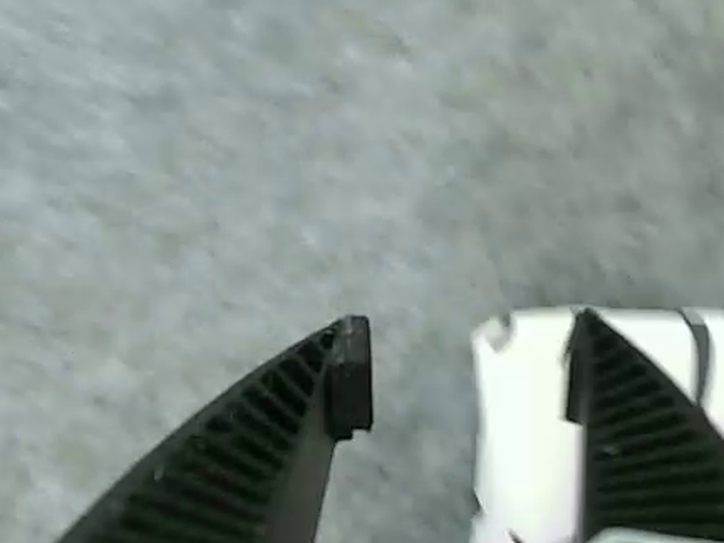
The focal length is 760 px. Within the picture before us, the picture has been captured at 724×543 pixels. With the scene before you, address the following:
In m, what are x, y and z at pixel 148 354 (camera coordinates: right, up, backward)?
(-0.045, -0.017, -0.167)

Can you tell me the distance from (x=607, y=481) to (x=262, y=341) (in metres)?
0.09

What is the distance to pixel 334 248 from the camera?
159mm

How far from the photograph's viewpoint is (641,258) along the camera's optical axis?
15.9 centimetres

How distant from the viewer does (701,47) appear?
0.475ft

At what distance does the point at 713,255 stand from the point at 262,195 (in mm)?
96

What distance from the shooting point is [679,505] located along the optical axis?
3.32 inches

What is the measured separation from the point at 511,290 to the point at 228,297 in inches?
2.35

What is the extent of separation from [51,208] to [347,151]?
60mm

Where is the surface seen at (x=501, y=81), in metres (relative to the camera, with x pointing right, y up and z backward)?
(0.028, 0.037, -0.147)

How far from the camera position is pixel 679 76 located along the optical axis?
0.15 m

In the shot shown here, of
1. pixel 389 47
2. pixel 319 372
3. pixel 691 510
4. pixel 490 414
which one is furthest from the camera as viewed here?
pixel 490 414

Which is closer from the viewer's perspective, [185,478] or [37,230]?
[185,478]

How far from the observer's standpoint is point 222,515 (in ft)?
0.29

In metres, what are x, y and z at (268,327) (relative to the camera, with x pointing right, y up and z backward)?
(-0.020, -0.012, -0.165)

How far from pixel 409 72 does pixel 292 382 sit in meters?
0.07

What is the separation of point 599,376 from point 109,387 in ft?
0.35

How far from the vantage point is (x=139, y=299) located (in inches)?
6.40

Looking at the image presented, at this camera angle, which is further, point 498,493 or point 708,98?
point 498,493

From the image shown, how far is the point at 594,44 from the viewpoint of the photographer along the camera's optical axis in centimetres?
14.5

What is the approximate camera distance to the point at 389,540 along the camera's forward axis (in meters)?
0.18

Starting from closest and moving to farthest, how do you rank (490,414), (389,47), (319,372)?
(319,372)
(389,47)
(490,414)

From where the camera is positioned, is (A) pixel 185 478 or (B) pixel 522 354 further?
(B) pixel 522 354
